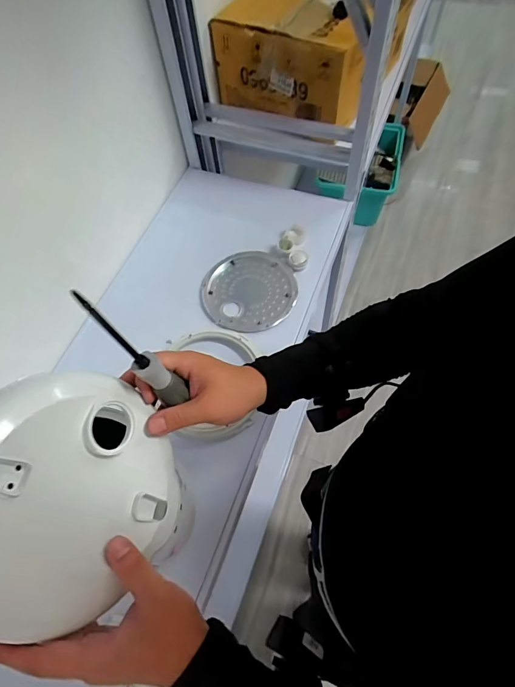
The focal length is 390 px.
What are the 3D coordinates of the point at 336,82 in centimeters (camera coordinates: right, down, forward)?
(17.4, -57.8, 86.5)

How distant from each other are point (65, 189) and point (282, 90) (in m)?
0.549

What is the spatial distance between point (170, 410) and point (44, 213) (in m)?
0.713

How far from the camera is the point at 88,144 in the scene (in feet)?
2.672

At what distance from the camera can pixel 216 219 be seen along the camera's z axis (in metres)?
0.900

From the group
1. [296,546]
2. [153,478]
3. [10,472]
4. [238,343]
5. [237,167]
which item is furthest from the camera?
[296,546]

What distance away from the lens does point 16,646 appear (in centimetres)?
27.5

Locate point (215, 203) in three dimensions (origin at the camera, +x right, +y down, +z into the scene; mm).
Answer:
(-96, -319, 889)

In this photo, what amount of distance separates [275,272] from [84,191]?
47.9 centimetres

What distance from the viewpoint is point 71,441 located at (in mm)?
323

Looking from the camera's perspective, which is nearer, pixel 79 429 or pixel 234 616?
pixel 79 429

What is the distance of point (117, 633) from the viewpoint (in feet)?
0.984

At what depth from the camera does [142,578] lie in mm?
322

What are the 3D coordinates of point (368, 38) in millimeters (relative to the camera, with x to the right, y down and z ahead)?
(178, -487, 625)

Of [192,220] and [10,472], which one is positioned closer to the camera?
[10,472]

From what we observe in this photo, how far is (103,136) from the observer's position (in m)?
0.812

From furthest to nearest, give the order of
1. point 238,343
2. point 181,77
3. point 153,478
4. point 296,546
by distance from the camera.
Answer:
point 296,546
point 181,77
point 238,343
point 153,478

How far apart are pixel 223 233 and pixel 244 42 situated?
0.400m

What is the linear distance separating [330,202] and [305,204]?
60 mm

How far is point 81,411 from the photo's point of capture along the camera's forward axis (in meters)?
0.329

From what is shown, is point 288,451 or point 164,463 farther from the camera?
point 288,451

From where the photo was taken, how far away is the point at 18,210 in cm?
83.2

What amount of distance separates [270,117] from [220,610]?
140.8cm
